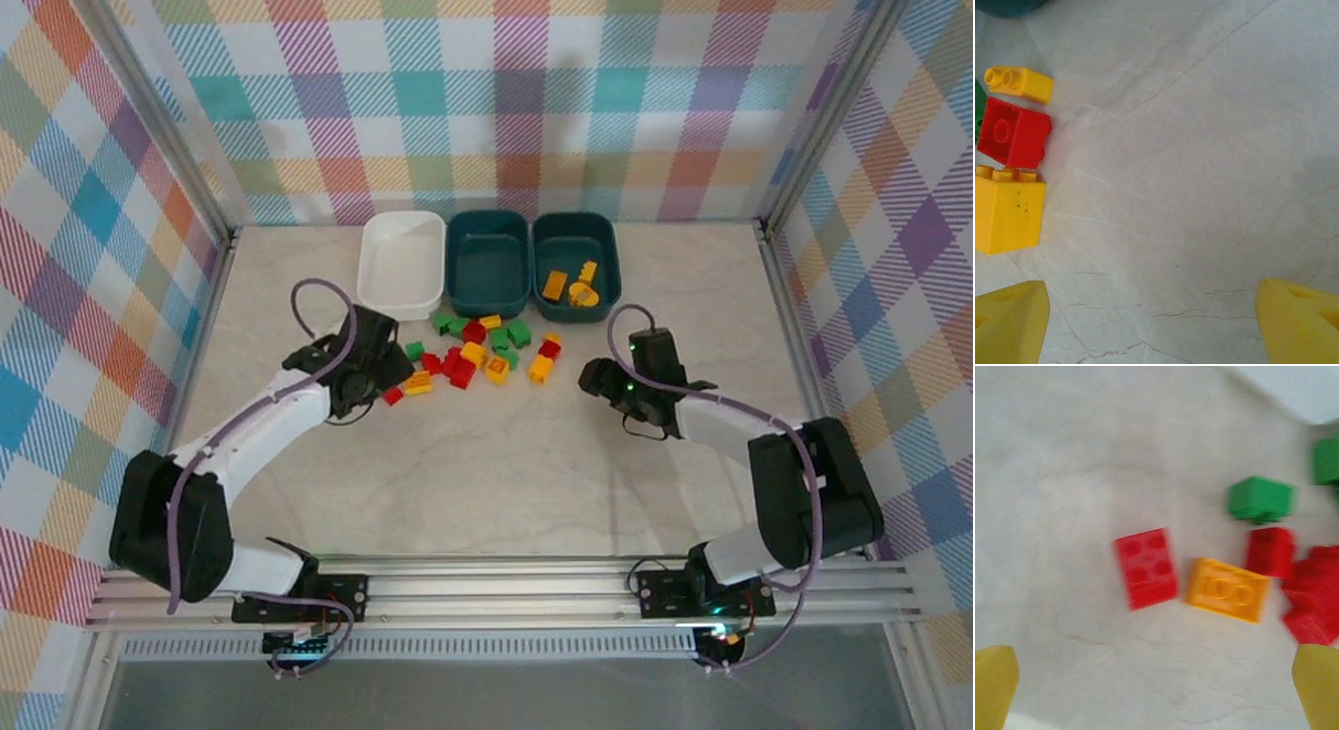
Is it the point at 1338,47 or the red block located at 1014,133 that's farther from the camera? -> the red block located at 1014,133
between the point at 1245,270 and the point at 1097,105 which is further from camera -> the point at 1097,105
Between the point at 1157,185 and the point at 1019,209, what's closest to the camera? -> the point at 1157,185
